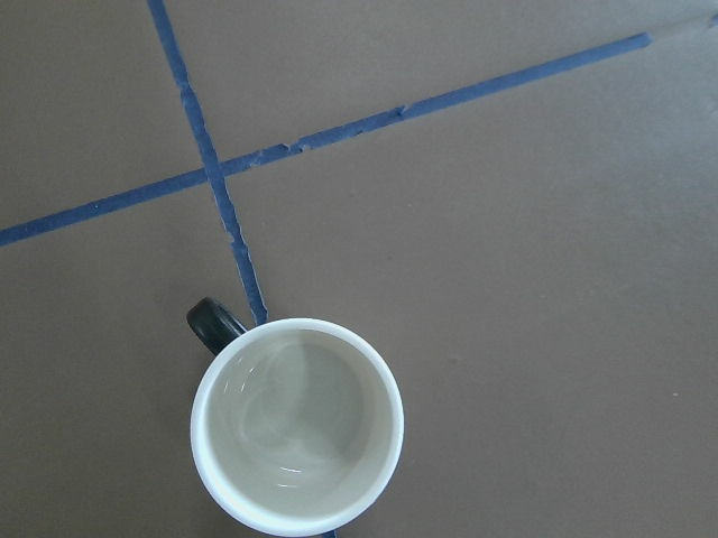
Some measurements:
- the camera and the surface at (107, 322) less than 20 inches apart?
- yes
- What distance is the surface at (140, 312) from the camera at? Use inches.
- approximately 12.7 inches
- How much distance lies between the surface at (640, 368) and the surface at (463, 461), point to point? Use inches.
- approximately 5.3 inches
- What distance separates the surface at (463, 461) from the camera? Use inches.
- approximately 12.9 inches
- What's the spatial distance between the surface at (107, 322) and the surface at (140, 66)? Use inches.
- approximately 6.6 inches
- Checking: how far is the surface at (174, 429) from my camera right now? Use inches.
- approximately 12.4 inches
- How far away does the surface at (634, 129) sit from the point where this was shot? Use inches.
- approximately 14.6 inches
